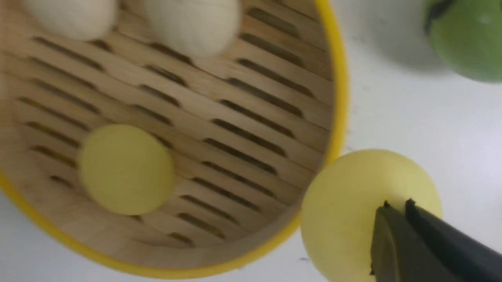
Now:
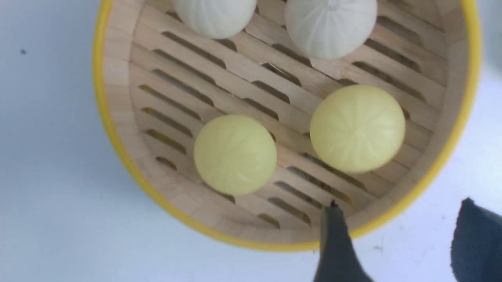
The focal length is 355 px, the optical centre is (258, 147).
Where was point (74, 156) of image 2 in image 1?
out of view
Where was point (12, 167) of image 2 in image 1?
out of view
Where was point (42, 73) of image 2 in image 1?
out of view
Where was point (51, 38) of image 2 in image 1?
out of view
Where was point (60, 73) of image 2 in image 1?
out of view
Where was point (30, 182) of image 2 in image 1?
out of view
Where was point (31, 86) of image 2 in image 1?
out of view
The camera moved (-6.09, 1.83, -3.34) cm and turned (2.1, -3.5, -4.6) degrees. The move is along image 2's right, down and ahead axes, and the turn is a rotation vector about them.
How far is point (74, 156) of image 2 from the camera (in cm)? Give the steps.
In image 1: out of view, so can't triangulate
Depth by eye ≈ 32.4 cm
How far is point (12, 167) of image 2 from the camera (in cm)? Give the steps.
In image 1: out of view, so can't triangulate
Depth by eye ≈ 33.7 cm
